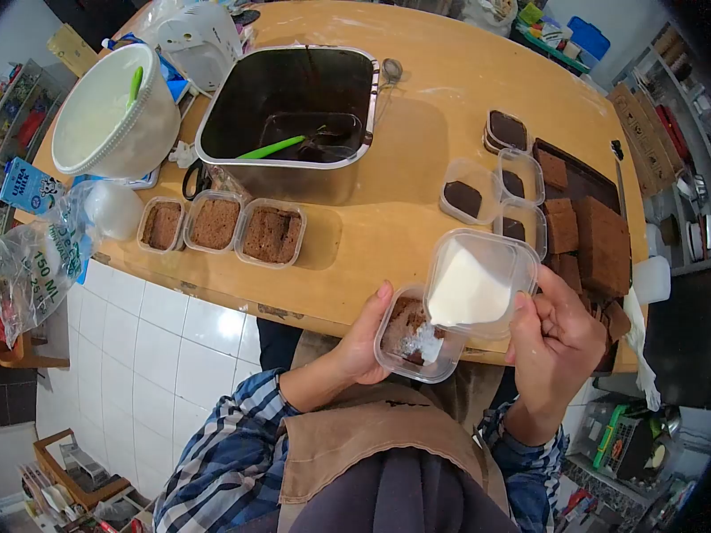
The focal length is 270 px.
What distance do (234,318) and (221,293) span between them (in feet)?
2.599

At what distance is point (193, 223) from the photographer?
0.299 meters

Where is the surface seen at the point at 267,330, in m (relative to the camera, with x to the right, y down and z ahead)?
(-0.185, 0.137, 0.547)

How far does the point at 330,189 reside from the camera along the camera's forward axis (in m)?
0.344

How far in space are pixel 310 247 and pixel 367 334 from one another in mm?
153

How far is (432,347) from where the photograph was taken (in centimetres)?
24.8

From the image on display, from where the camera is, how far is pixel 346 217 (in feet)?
1.136

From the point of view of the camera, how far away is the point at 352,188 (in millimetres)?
348

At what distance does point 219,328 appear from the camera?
3.352ft

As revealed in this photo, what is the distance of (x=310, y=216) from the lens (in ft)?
1.138

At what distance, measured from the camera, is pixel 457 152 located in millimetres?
359

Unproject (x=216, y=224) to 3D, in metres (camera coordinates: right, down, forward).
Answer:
(-0.171, -0.053, 0.304)

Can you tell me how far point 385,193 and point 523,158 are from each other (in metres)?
0.244

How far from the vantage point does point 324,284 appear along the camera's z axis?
33.3 centimetres

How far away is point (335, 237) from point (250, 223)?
107mm

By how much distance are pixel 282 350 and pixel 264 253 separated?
0.941 feet

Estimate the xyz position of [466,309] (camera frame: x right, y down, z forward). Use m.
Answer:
(0.084, 0.032, 0.194)

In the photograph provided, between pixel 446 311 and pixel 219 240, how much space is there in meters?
0.264
